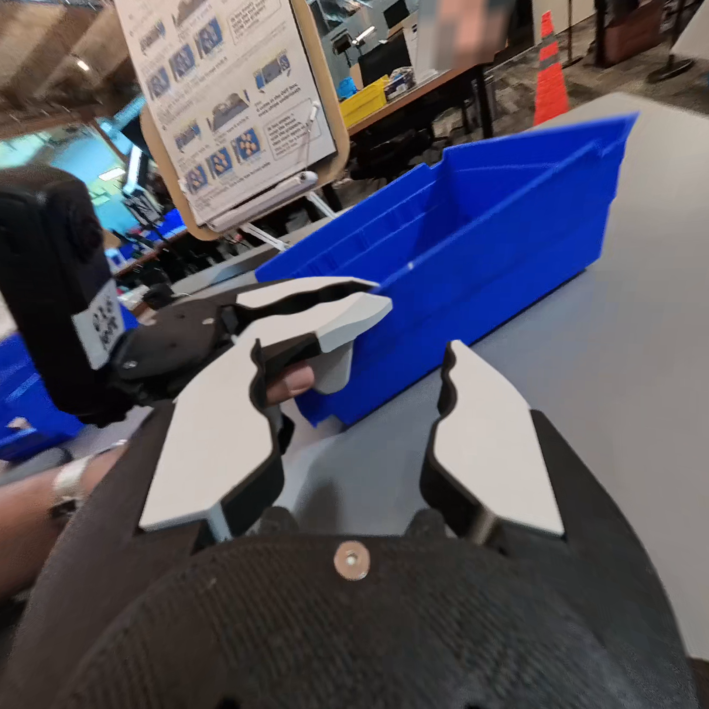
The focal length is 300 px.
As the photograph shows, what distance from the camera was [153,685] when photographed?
3.8 cm

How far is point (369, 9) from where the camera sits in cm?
461.7

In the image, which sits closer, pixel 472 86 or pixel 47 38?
pixel 472 86

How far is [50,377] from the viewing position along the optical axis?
0.137 metres

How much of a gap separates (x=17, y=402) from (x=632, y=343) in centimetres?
71.7

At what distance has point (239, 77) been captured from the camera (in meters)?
0.432

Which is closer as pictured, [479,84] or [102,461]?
[102,461]

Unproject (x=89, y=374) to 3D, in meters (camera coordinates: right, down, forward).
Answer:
(-0.126, 0.010, 0.142)

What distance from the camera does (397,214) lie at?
370 mm

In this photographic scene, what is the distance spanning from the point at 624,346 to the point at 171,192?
67.6cm

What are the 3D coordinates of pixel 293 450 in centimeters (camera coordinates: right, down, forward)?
(-5.5, 8.6, 26.8)

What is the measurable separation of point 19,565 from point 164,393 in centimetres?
14.8

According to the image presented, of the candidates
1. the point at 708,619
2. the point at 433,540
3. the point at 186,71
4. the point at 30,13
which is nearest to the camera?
the point at 433,540

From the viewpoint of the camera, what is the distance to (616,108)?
472mm

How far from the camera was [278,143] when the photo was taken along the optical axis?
445 mm

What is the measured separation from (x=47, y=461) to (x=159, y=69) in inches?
25.24

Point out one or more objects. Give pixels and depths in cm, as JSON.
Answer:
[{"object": "instruction board", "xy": [230, 96], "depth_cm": 44.4}, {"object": "white sticker", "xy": [98, 326], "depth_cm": 14.0}, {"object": "orange cone", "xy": [550, 76], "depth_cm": 211.5}]

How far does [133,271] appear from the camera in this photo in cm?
256.9
